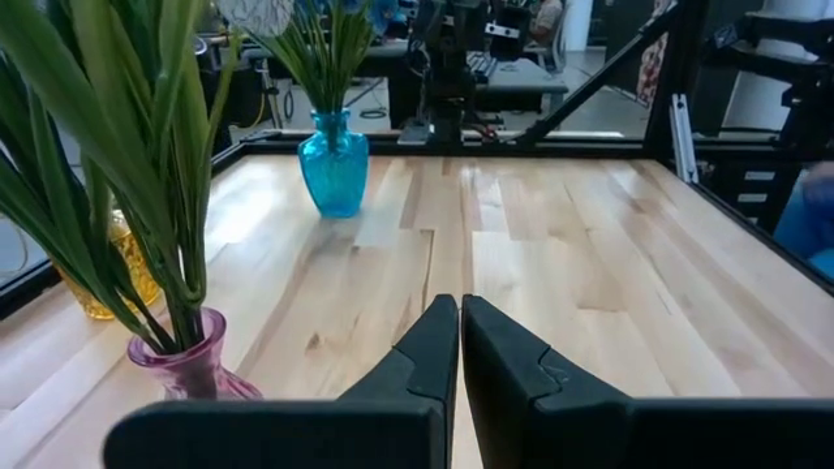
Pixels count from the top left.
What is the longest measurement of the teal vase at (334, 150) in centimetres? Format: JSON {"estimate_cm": 12.5}
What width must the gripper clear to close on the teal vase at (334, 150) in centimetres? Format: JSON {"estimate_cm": 8.3}
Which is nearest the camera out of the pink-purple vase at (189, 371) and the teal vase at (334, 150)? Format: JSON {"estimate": "pink-purple vase"}
